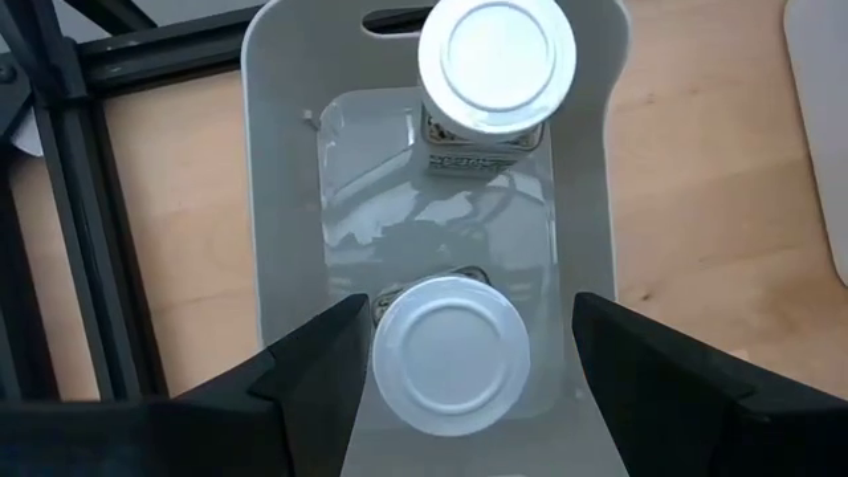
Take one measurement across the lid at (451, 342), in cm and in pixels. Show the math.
True span ≈ 4.2 cm
Endpoints: (451, 276), (451, 435)
Span in pixels = 435 - 276 = 159 px
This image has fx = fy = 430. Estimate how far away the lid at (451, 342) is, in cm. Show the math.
Depth = focal length * true span / span in pixels = 430 * 4.2 / 159 = 11.4 cm
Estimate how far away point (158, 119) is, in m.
0.217
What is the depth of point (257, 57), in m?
0.145
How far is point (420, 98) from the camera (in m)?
0.221
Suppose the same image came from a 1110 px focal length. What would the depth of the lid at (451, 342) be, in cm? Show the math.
Depth = focal length * true span / span in pixels = 1110 * 4.2 / 159 = 29.3 cm
